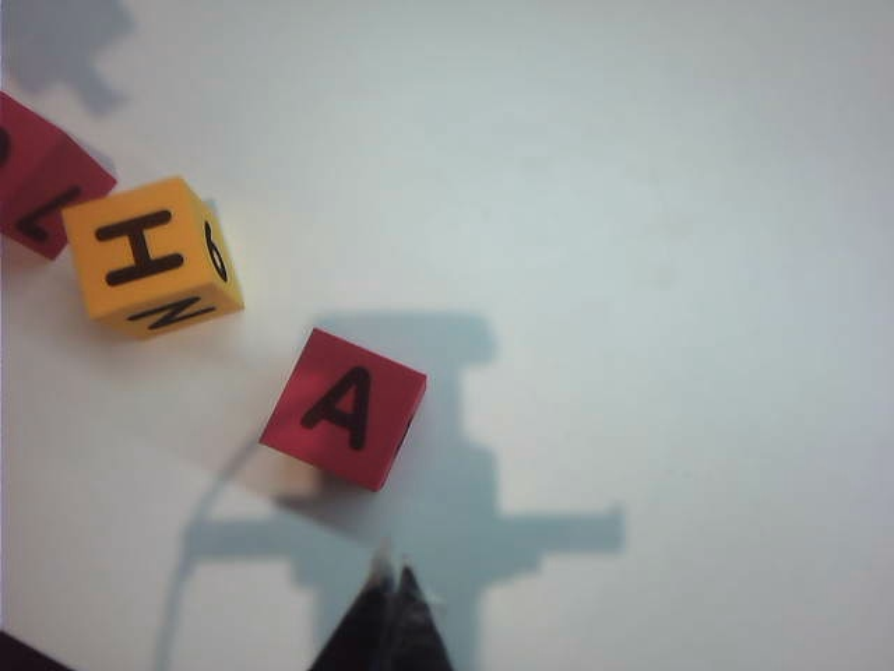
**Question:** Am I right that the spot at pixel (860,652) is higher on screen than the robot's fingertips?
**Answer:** no

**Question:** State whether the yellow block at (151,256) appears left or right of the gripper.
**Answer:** left

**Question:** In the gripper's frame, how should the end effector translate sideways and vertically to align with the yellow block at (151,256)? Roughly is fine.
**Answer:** 0.12 meters to the left, 0.03 meters down

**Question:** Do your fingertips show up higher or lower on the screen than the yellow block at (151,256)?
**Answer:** lower

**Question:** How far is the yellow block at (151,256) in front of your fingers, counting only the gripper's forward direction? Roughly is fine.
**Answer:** 0.18 meters

